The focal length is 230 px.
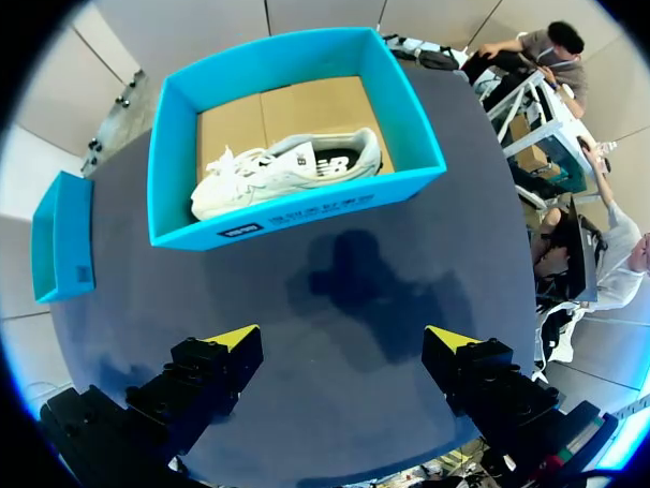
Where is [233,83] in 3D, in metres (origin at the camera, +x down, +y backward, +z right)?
(-0.303, -0.322, -0.180)

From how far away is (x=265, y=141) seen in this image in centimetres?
36.8

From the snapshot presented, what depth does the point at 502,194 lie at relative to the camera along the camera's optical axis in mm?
376

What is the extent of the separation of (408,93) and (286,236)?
0.28 meters

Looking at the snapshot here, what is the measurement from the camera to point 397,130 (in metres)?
0.31

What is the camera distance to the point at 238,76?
0.31m

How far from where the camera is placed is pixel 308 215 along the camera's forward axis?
309 millimetres

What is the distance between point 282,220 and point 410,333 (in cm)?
28.3

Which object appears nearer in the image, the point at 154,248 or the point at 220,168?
the point at 220,168

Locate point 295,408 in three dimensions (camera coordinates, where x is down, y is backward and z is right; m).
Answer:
(0.306, -0.340, -0.062)

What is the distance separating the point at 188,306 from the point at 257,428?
284mm

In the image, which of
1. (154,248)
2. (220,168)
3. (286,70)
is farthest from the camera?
(154,248)

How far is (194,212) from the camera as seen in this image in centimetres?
30.1

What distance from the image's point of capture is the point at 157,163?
0.24 meters

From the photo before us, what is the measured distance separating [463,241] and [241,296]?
41.1 cm

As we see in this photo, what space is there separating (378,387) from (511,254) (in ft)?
1.29

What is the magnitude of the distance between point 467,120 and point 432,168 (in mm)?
324

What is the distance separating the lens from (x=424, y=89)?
0.39m

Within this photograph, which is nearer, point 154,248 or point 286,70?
point 286,70

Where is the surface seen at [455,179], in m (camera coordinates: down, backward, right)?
(-0.128, -0.375, 0.252)

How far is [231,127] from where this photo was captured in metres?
0.37

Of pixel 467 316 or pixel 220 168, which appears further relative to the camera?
pixel 467 316

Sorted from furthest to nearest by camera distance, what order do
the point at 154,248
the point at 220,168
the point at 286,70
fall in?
the point at 154,248, the point at 286,70, the point at 220,168
